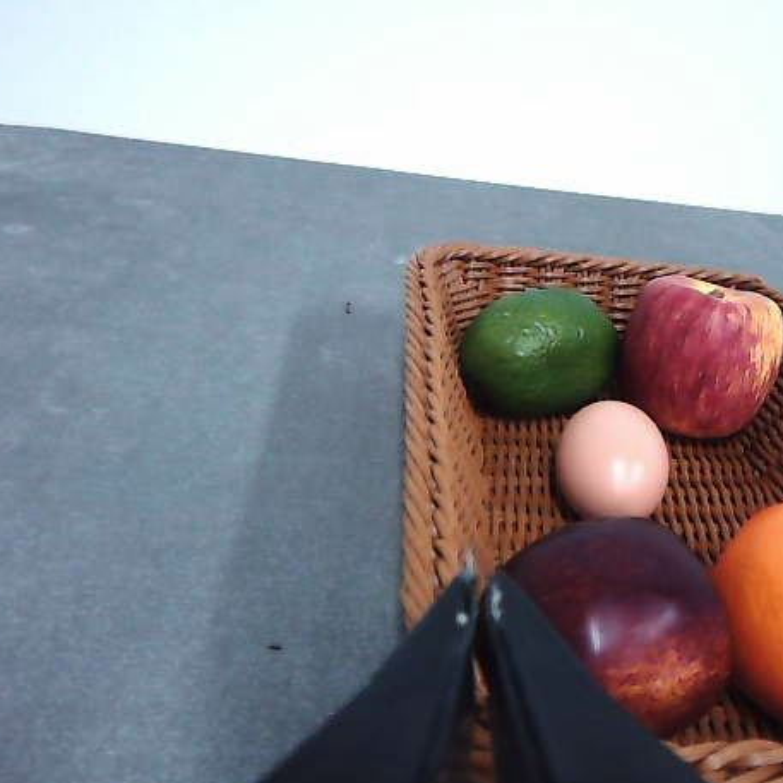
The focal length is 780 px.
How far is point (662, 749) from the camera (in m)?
0.079
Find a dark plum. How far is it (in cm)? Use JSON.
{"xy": [638, 619], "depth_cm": 19.4}
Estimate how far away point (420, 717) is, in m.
0.084
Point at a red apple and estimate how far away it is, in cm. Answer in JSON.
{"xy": [705, 355], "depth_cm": 33.3}
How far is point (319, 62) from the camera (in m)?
0.654
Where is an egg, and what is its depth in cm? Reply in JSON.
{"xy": [612, 456], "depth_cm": 28.6}
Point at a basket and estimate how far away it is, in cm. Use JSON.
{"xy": [441, 446], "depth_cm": 24.9}
